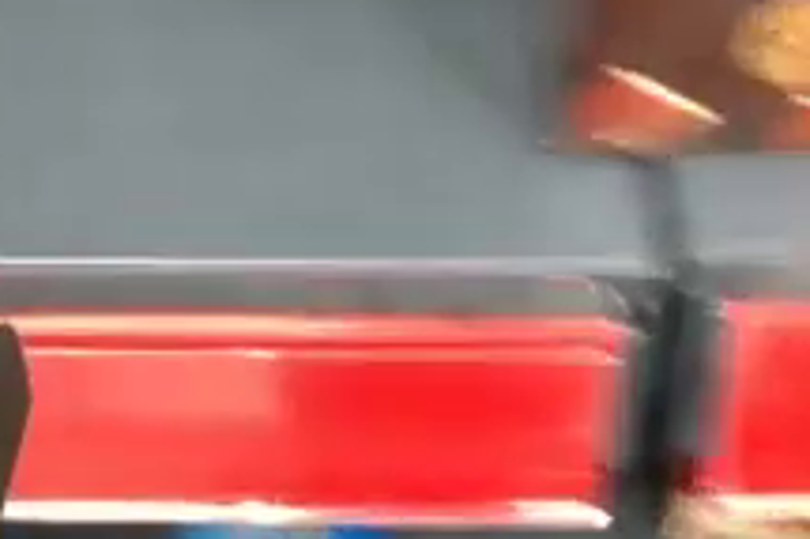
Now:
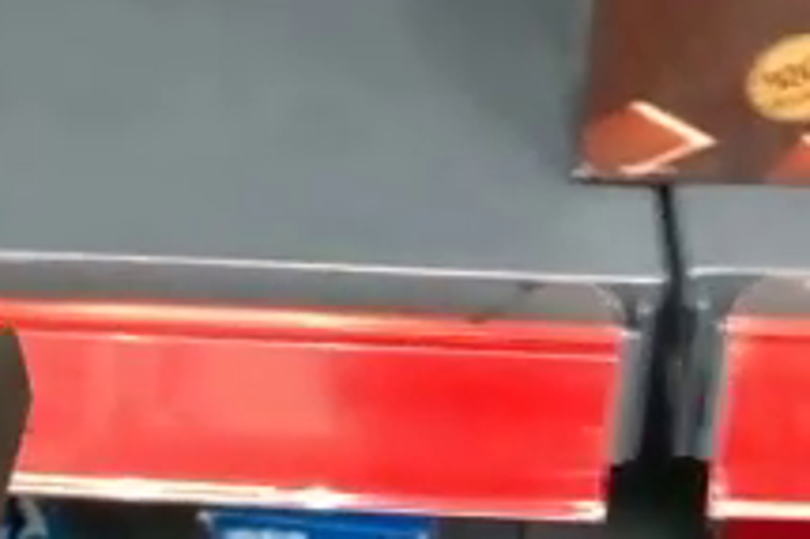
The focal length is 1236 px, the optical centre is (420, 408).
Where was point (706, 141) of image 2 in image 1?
[703, 111]
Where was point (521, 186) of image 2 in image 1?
[501, 163]
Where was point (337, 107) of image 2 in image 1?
[294, 76]
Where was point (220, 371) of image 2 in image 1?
[182, 383]
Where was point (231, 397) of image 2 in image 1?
[196, 410]
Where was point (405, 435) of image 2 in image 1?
[386, 442]
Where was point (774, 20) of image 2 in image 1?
out of view
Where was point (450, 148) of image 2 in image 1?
[421, 122]
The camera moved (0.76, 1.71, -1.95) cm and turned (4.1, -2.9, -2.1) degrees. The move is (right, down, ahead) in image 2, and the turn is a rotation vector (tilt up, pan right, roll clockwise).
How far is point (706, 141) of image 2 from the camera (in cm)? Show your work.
Same point in image 1: (703, 111)
Lens distortion: small
Corrected for the turn = (703, 111) rotated by (-4.1, 2.9, 2.1) degrees = (774, 212)
Disparity in y = 212 − 141 = 71 px
Pixels from centre = 212 − 408 = -196 px
Depth = (focal length × move down − pixels from centre × move ahead) / disparity = (1236 × 1.71 − (-196) × (-1.95)) / 71 = (2113.56 − 382.2) / 71 = 1731.36 / 71 = 24.4 cm
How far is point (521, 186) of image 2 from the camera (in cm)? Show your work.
Same point in image 1: (501, 163)
Lens distortion: small
Corrected for the turn = (501, 163) rotated by (-4.1, 2.9, 2.1) degrees = (570, 257)
Disparity in y = 257 − 186 = 71 px
Pixels from centre = 257 − 408 = -151 px
Depth = (focal length × move down − pixels from centre × move ahead) / disparity = (1236 × 1.71 − (-151) × (-1.95)) / 71 = (2113.56 − 294.45) / 71 = 1819.11 / 71 = 25.6 cm
